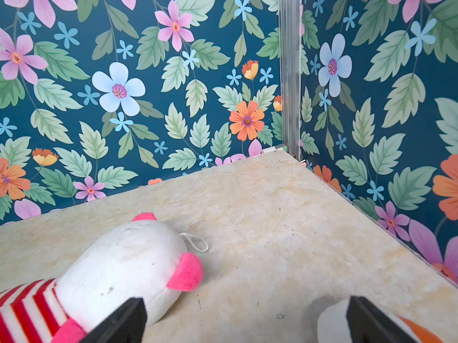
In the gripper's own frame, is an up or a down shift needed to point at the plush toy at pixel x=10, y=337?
You'd move down.
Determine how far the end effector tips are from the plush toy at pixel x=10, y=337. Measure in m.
That's about 0.186 m.
